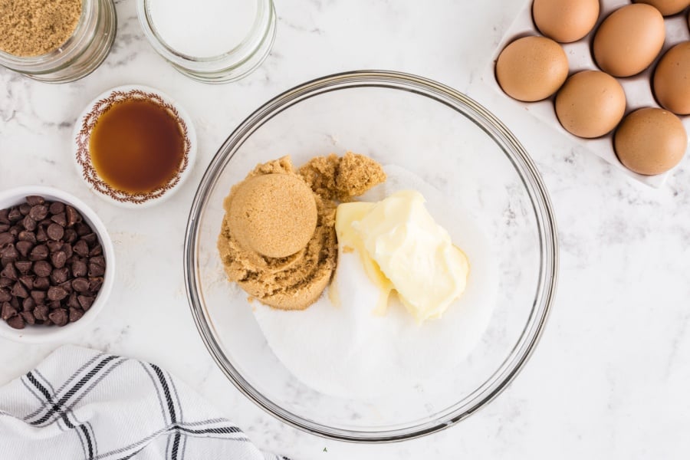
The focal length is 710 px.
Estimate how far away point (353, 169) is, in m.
0.425
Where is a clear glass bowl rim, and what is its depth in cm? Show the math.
Pixel: (521, 171)
Opposite edges: (218, 152), (540, 330)
Span in pixels = sqrt((540 - 218)^2 + (330 - 152)^2) = 368 px
Actual span ≈ 23.2 cm
Distance from the camera = focal length * actual span / span in pixels = 710 * 23.2 / 368 = 44.8 cm
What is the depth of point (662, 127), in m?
0.424
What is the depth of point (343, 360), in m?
0.421
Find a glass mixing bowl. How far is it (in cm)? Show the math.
Pixel: (442, 163)
Opposite edges: (286, 421), (464, 96)
Span in pixels = sqrt((464 - 286)^2 + (421 - 96)^2) = 371 px
Actual span ≈ 23.8 cm
Distance from the camera = focal length * actual span / span in pixels = 710 * 23.8 / 371 = 45.5 cm
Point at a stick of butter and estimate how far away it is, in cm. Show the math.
Pixel: (405, 253)
Opposite edges: (351, 202), (452, 300)
Span in pixels = sqrt((452 - 351)^2 + (300 - 202)^2) = 141 px
Actual span ≈ 8.1 cm
Distance from the camera = focal length * actual span / span in pixels = 710 * 8.1 / 141 = 40.8 cm
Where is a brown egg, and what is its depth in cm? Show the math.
Pixel: (590, 103)
Opposite edges: (558, 118), (622, 89)
Span in pixels = sqrt((622 - 558)^2 + (118 - 89)^2) = 70 px
Actual span ≈ 4.3 cm
Distance from the camera = focal length * actual span / span in pixels = 710 * 4.3 / 70 = 43.6 cm
